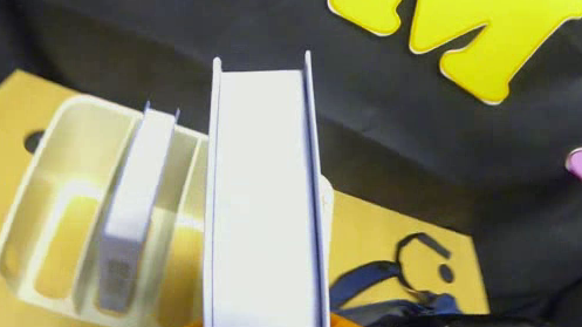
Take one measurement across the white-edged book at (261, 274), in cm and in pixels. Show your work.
Actual size ≈ 3.9 cm
Edges: (204, 276), (326, 272)
Apparent size = √((326 − 204)² + (276 − 272)²) = 122 px
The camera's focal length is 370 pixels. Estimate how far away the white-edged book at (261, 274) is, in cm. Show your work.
Depth = focal length × actual size / apparent size = 370 × 3.9 / 122 = 11.8 cm
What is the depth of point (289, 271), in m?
0.114
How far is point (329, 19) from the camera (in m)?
0.479
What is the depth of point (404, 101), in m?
0.557
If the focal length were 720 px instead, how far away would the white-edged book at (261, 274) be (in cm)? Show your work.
Depth = focal length × actual size / apparent size = 720 × 3.9 / 122 = 23.0 cm
